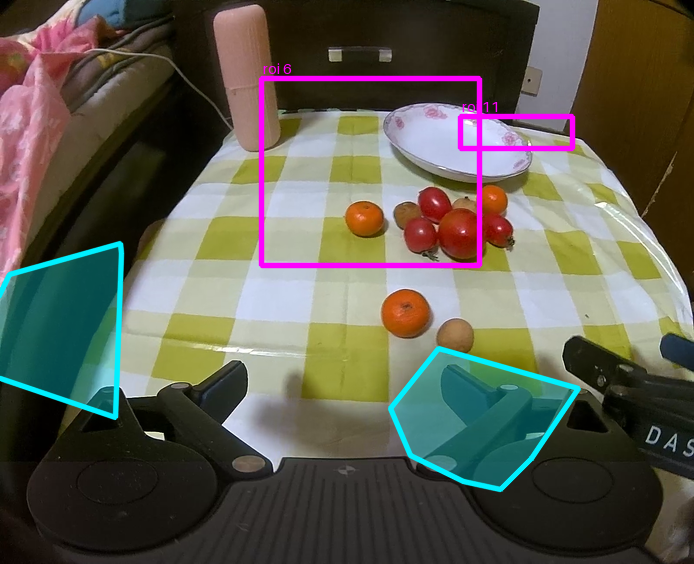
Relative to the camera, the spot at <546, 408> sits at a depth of 8.0 centimeters.
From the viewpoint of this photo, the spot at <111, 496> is 4.1 centimeters away.
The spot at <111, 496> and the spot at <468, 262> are 28.0 centimeters apart.
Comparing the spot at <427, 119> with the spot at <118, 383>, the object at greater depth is the spot at <427, 119>.
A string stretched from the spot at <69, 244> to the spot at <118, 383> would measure 14.1 centimeters.
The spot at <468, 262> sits 26.7 centimeters from the camera.
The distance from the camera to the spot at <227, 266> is 26.3 centimeters.
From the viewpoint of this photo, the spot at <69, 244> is 21.5 centimeters away.
